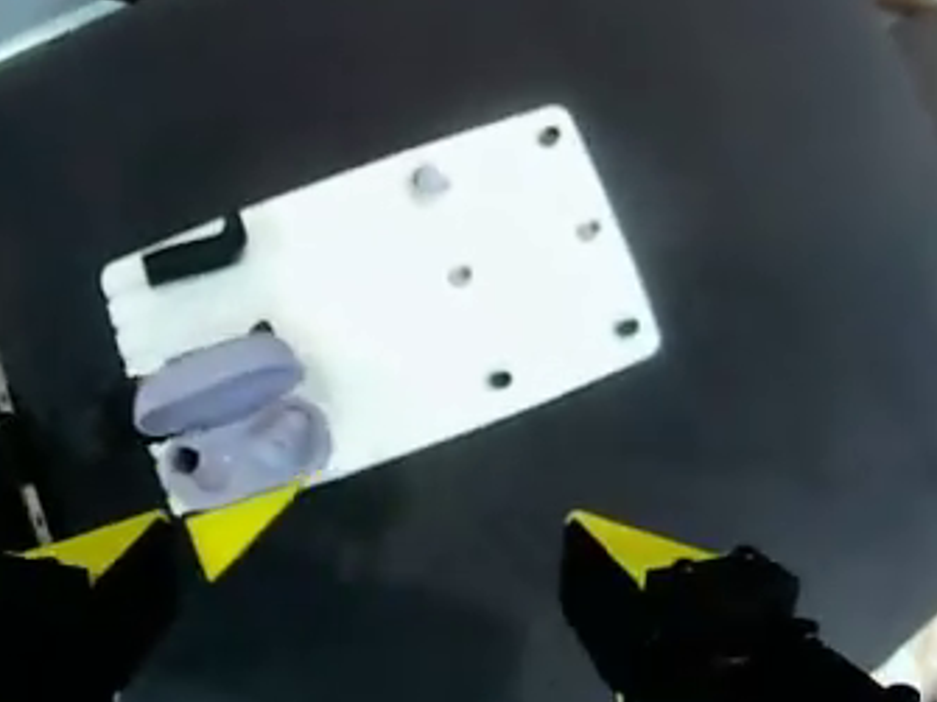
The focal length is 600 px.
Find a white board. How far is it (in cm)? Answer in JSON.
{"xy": [448, 309], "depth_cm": 32.2}
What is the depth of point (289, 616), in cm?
30.8
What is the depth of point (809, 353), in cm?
31.9
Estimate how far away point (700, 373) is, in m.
0.321
